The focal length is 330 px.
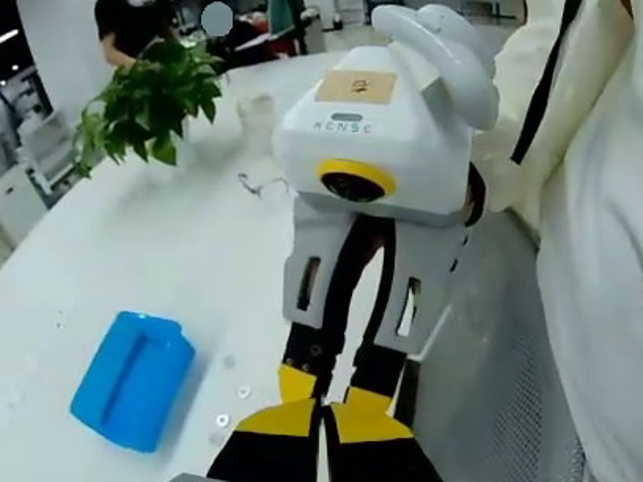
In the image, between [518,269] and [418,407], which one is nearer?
[518,269]

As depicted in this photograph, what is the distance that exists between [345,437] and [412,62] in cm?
11.5

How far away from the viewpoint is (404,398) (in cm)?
30.7

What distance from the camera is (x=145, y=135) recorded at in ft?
2.001

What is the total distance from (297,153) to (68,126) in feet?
9.867

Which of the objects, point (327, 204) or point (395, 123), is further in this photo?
point (327, 204)

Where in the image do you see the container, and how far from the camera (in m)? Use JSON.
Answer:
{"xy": [132, 379], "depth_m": 0.366}

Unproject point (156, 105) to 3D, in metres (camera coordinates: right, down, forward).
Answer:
(-0.333, -0.271, 0.569)

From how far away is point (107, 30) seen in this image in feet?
3.419

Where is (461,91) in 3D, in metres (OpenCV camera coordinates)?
(0.042, -0.046, 0.088)

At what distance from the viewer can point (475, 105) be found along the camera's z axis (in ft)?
0.294

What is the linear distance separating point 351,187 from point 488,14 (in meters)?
5.926

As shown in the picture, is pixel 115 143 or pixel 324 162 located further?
pixel 115 143

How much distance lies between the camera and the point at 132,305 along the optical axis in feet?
1.541

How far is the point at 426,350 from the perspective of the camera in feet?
1.103

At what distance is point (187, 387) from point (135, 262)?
11.69 inches

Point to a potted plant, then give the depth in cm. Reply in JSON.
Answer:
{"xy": [143, 99], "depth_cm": 55.1}

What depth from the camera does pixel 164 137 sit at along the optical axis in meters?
0.627

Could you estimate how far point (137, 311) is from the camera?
458 millimetres
